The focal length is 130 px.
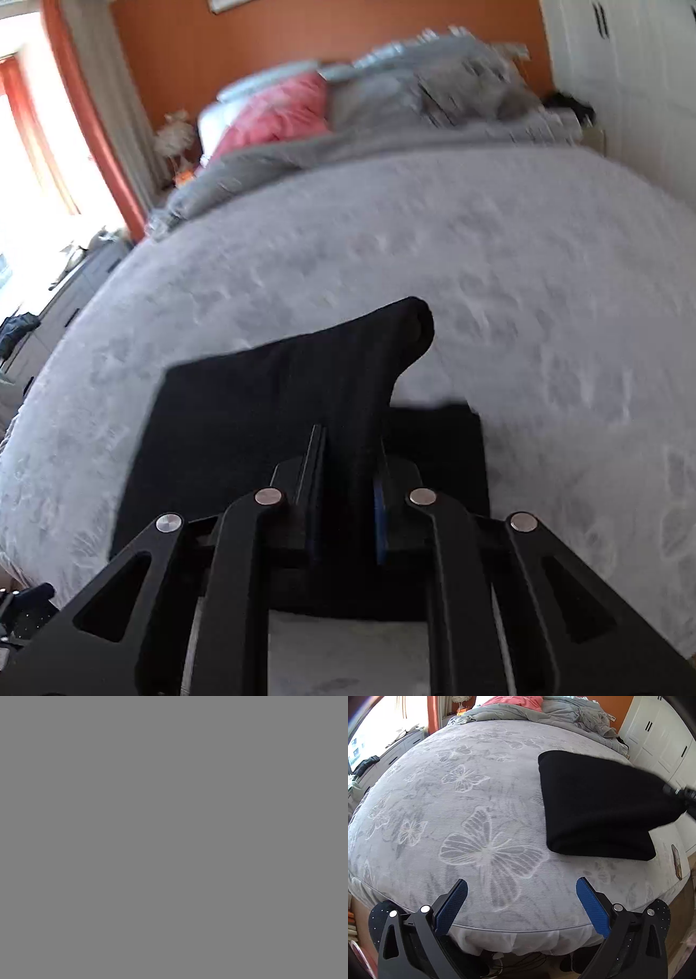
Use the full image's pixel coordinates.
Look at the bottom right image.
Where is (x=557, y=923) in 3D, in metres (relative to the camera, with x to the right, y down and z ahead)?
(0.047, 0.109, 0.154)

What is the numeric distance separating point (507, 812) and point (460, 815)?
0.273ft

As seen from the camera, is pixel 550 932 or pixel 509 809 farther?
pixel 509 809

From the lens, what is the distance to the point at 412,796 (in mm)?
217

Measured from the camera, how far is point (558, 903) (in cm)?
16.8

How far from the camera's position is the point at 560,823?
18.4 centimetres

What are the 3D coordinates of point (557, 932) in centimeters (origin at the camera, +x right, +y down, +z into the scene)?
(4.7, 12.2, 14.8)

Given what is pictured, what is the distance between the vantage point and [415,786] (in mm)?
234

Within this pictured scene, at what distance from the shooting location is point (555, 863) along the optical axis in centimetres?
19.7

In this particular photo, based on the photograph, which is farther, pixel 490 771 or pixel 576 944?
pixel 490 771

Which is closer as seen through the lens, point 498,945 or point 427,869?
point 498,945

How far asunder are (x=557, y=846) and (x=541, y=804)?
10.3 centimetres

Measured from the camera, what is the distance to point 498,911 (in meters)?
0.153

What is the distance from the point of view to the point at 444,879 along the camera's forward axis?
0.158 metres

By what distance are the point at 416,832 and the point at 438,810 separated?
2.32 inches

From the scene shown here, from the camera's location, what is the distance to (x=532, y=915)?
0.513ft

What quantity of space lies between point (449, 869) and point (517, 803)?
0.164m
